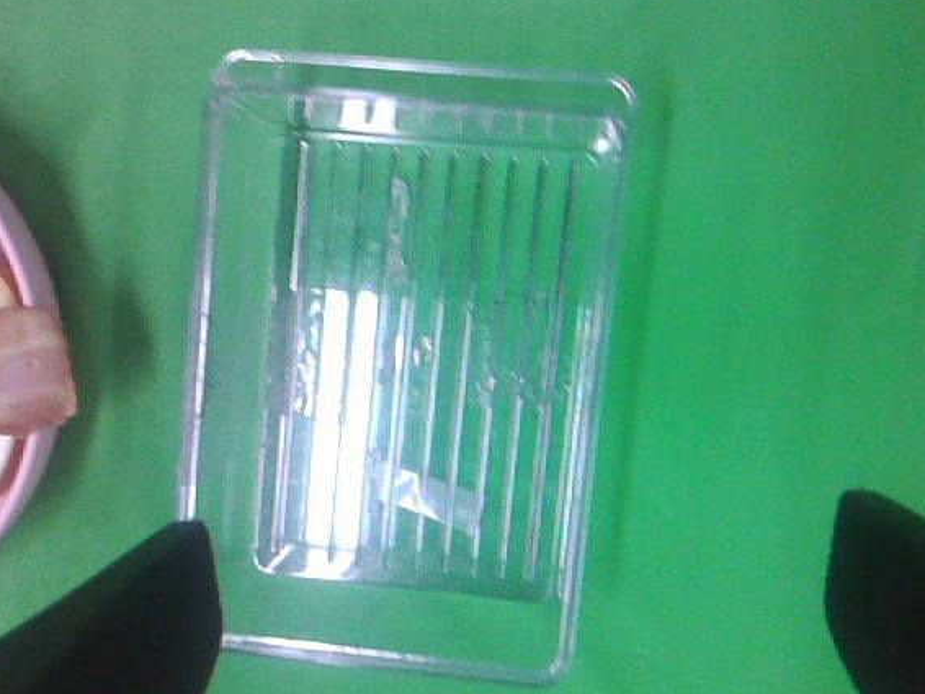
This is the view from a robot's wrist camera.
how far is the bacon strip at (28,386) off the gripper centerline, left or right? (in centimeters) 15.8 cm to the left
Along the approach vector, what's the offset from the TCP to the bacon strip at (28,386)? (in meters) about 0.158 m
